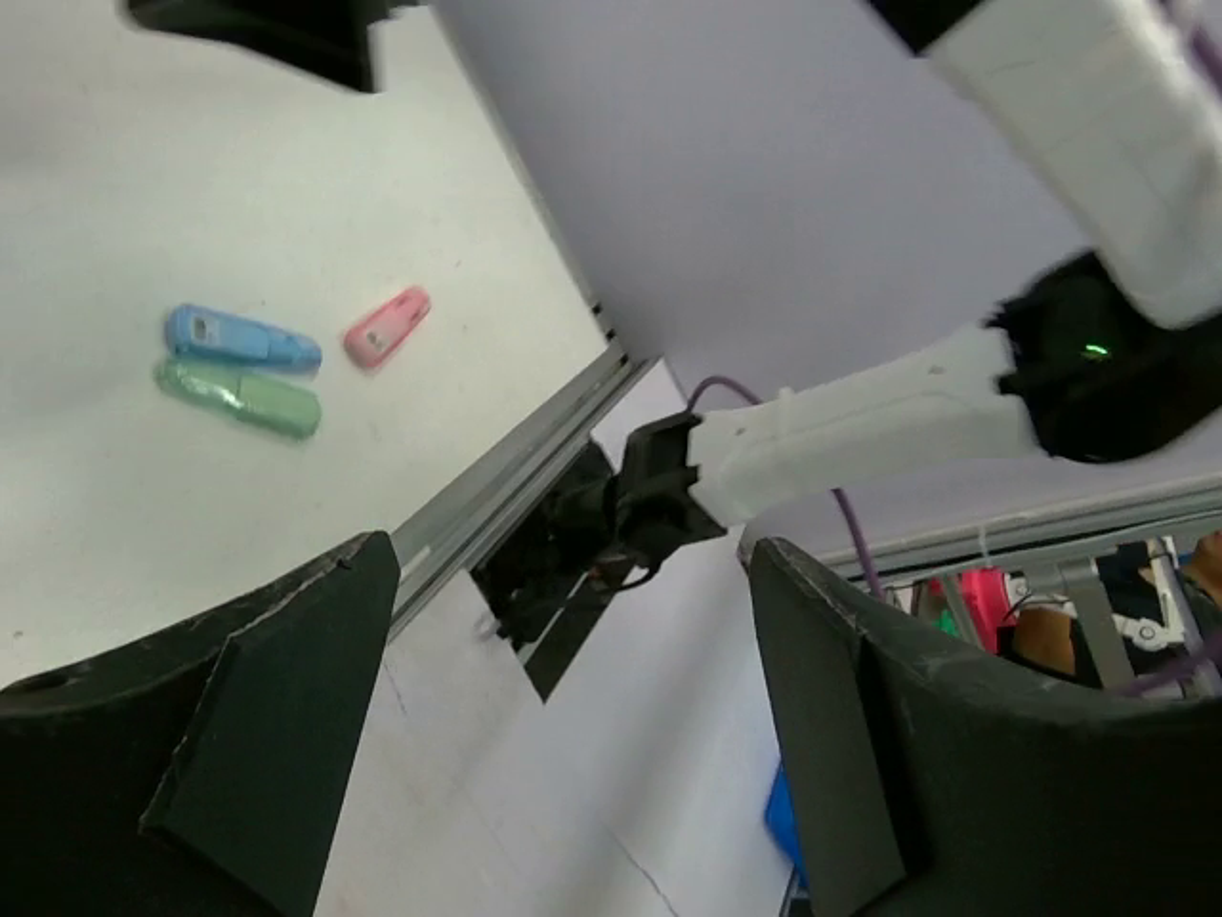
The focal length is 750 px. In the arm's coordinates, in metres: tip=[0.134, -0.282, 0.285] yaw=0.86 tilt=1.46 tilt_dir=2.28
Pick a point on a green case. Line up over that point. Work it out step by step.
Green case: at (264, 402)
Going straight down, the gripper lands at: (19, 704)
Gap right in the picture ≈ 0.057 m
Gap up in the picture ≈ 0.165 m
Picture right, in the arm's axes = (cos(yaw), sin(yaw)) = (cos(0.86), sin(0.86)) = (0.652, 0.758)
Picture up, in the arm's axes = (-sin(yaw), cos(yaw)) = (-0.758, 0.652)
Move = gap right × picture right + gap up × picture up = 0.057 × (0.652, 0.758) + 0.165 × (-0.758, 0.652) = (-0.088, 0.151) m
Target = tip + move = (0.134, -0.282) + (-0.088, 0.151) = (0.046, -0.131) m
Distance to move = √((-0.088)² + 0.151²) = 0.175 m
Lined up to begin with (within 0.02 m)? 0.175 ≥ 0.02, so no
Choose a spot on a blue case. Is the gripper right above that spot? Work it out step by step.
Blue case: at (201, 333)
Going straight down, the gripper lands at: (19, 704)
Gap right in the picture ≈ 0.016 m
Gap up in the picture ≈ 0.185 m
Picture right, in the arm's axes = (cos(yaw), sin(yaw)) = (cos(0.86), sin(0.86)) = (0.652, 0.758)
Picture up, in the arm's axes = (-sin(yaw), cos(yaw)) = (-0.758, 0.652)
Move = gap right × picture right + gap up × picture up = 0.016 × (0.652, 0.758) + 0.185 × (-0.758, 0.652) = (-0.130, 0.133) m
Target = tip + move = (0.134, -0.282) + (-0.130, 0.133) = (0.004, -0.149) m
Distance to move = √((-0.130)² + 0.133²) = 0.186 m
Lined up (within 0.02 m)? 0.186 ≥ 0.02, so no
